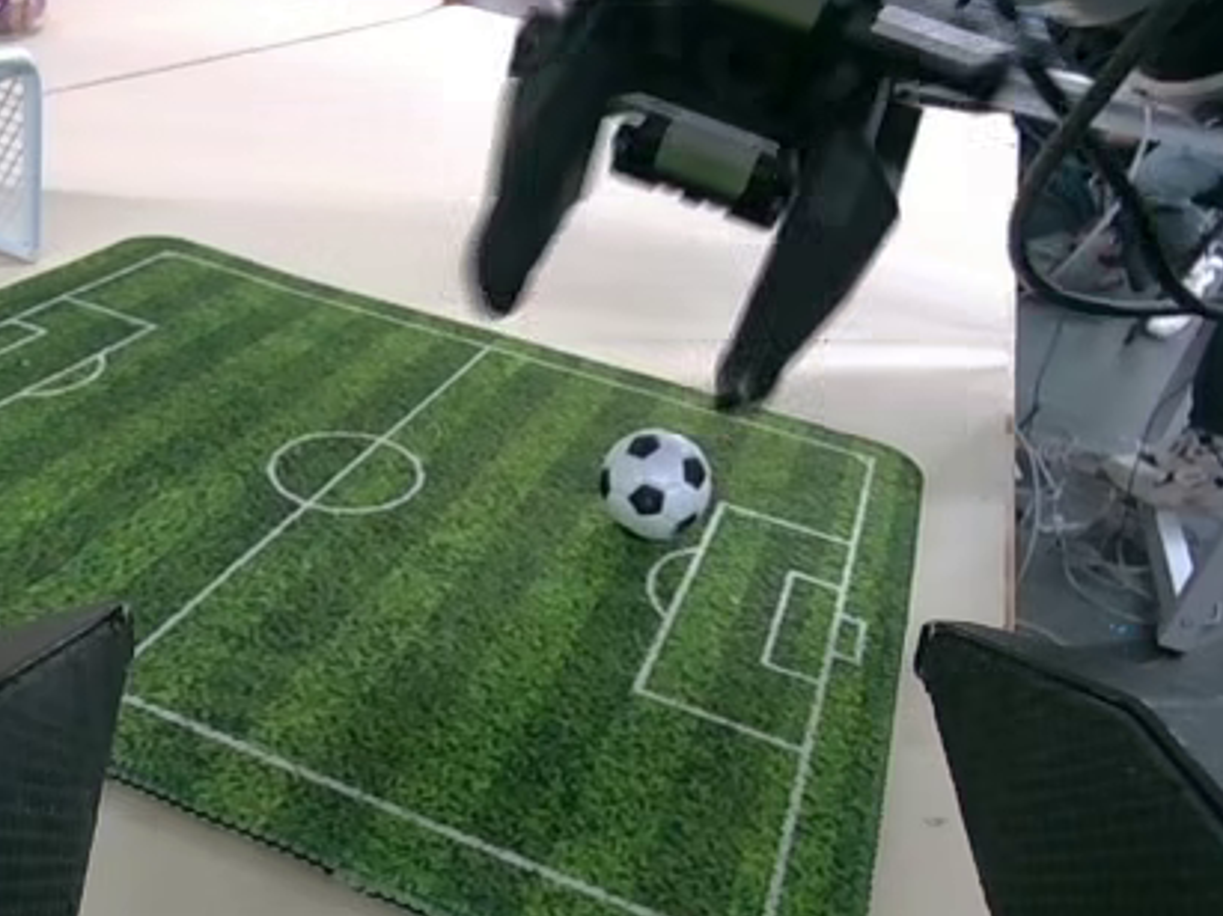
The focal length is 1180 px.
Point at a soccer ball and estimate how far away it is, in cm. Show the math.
Position in the image: (656, 483)
Edge pixels: (599, 484), (712, 484)
Size in pixels = 712 - 599 = 113 px
Real size ~ 2.5 cm
Depth = focal length * real size / size in pixels = 1180 * 2.5 / 113 = 26.1 cm
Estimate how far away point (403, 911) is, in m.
0.165
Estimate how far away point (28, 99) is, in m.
0.321
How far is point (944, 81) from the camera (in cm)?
20.6
